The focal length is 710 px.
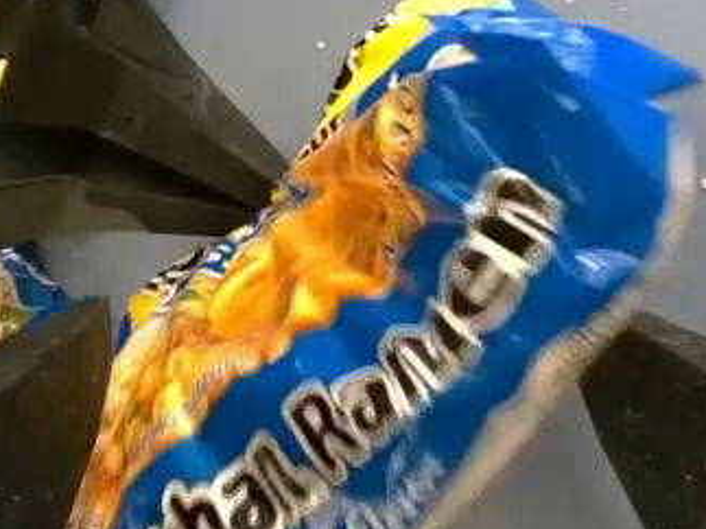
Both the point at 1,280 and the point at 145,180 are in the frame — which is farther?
the point at 1,280

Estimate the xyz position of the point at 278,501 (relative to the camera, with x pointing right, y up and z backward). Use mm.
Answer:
(-10, -31, -97)

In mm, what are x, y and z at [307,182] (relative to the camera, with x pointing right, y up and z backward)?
(-8, 13, -114)

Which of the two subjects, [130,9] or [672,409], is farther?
[130,9]

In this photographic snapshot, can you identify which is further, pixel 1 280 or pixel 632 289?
pixel 1 280

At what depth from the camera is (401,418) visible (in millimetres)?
93

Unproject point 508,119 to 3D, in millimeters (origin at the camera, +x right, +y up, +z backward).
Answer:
(20, 19, -93)

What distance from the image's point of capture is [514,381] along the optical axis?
0.090 metres

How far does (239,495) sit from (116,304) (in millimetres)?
120

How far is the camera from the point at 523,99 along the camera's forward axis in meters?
0.092

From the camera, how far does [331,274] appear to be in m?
0.105

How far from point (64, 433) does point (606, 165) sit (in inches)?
2.89

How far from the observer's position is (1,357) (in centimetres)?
8.1

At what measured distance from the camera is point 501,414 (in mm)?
91

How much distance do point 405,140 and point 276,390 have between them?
39 mm

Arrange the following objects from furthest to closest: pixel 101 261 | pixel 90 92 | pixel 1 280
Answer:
1. pixel 101 261
2. pixel 1 280
3. pixel 90 92

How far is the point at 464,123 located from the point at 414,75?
0.013 meters

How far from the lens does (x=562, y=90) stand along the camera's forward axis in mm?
89

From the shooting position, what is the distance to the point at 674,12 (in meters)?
0.129

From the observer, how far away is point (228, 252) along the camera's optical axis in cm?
12.0

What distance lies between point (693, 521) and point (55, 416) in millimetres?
76

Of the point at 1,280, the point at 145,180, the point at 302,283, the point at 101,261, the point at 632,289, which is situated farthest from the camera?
the point at 101,261

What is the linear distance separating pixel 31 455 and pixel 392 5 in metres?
0.130
